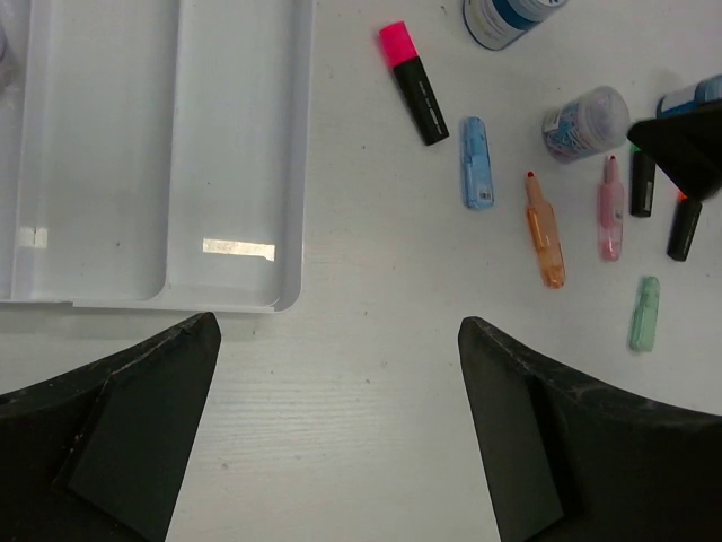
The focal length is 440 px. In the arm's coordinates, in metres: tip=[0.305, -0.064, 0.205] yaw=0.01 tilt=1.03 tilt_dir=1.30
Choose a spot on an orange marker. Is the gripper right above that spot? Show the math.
Orange marker: at (539, 213)
Spot straight below the gripper: (237, 318)
Offset right in the image ~ 0.283 m
Offset up in the image ~ 0.101 m
Image right, in the arm's axes = (cos(yaw), sin(yaw)) = (cos(0.01), sin(0.01)) = (1.000, 0.010)
Image up, in the arm's axes = (-sin(yaw), cos(yaw)) = (-0.010, 1.000)
Move = offset right * image right + offset up * image up = 0.283 * (1.000, 0.010) + 0.101 * (-0.010, 1.000) = (0.282, 0.104) m
New position = tip + move = (0.305, -0.064) + (0.282, 0.104) = (0.587, 0.040) m
Distance to move = sqrt(0.282**2 + 0.104**2) = 0.301 m
Lined up (within 0.02 m)? 0.301 >= 0.02, so no
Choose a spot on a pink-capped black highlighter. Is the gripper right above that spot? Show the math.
Pink-capped black highlighter: at (397, 44)
Spot straight below the gripper: (237, 318)
Offset right in the image ~ 0.123 m
Offset up in the image ~ 0.230 m
Image right, in the arm's axes = (cos(yaw), sin(yaw)) = (cos(0.01), sin(0.01)) = (1.000, 0.010)
Image up, in the arm's axes = (-sin(yaw), cos(yaw)) = (-0.010, 1.000)
Move = offset right * image right + offset up * image up = 0.123 * (1.000, 0.010) + 0.230 * (-0.010, 1.000) = (0.121, 0.231) m
New position = tip + move = (0.305, -0.064) + (0.121, 0.231) = (0.426, 0.167) m
Distance to move = sqrt(0.121**2 + 0.231**2) = 0.261 m
Lined up (within 0.02 m)? 0.261 >= 0.02, so no
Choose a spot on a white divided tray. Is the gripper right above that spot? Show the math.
White divided tray: at (153, 127)
Spot straight below the gripper: (237, 318)
Offset right in the image ~ -0.061 m
Offset up in the image ~ 0.133 m
Image right, in the arm's axes = (cos(yaw), sin(yaw)) = (cos(0.01), sin(0.01)) = (1.000, 0.010)
Image up, in the arm's axes = (-sin(yaw), cos(yaw)) = (-0.010, 1.000)
Move = offset right * image right + offset up * image up = -0.061 * (1.000, 0.010) + 0.133 * (-0.010, 1.000) = (-0.062, 0.132) m
New position = tip + move = (0.305, -0.064) + (-0.062, 0.132) = (0.243, 0.068) m
Distance to move = sqrt((-0.062)**2 + 0.132**2) = 0.146 m
Lined up (within 0.02 m)? 0.146 >= 0.02, so no
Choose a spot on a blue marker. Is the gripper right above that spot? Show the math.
Blue marker: at (477, 183)
Spot straight below the gripper: (237, 318)
Offset right in the image ~ 0.207 m
Offset up in the image ~ 0.121 m
Image right, in the arm's axes = (cos(yaw), sin(yaw)) = (cos(0.01), sin(0.01)) = (1.000, 0.010)
Image up, in the arm's axes = (-sin(yaw), cos(yaw)) = (-0.010, 1.000)
Move = offset right * image right + offset up * image up = 0.207 * (1.000, 0.010) + 0.121 * (-0.010, 1.000) = (0.206, 0.123) m
New position = tip + move = (0.305, -0.064) + (0.206, 0.123) = (0.511, 0.059) m
Distance to move = sqrt(0.206**2 + 0.123**2) = 0.240 m
Lined up (within 0.02 m)? 0.240 >= 0.02, so no
